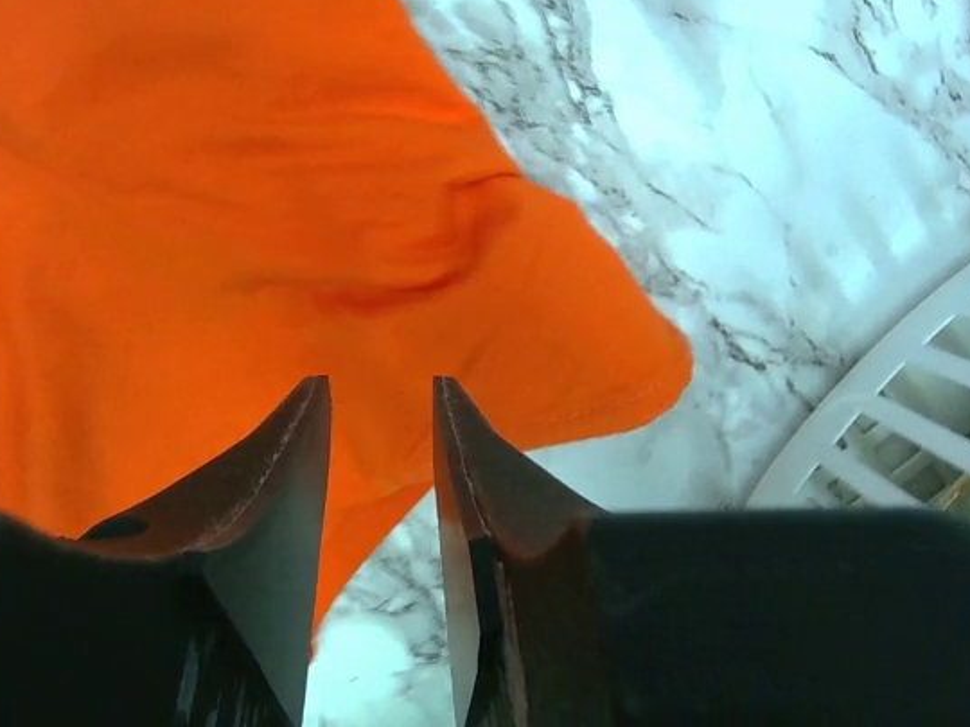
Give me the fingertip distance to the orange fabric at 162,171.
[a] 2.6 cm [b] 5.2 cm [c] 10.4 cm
c

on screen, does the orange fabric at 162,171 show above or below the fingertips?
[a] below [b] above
b

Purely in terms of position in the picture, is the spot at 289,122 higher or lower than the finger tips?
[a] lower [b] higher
b

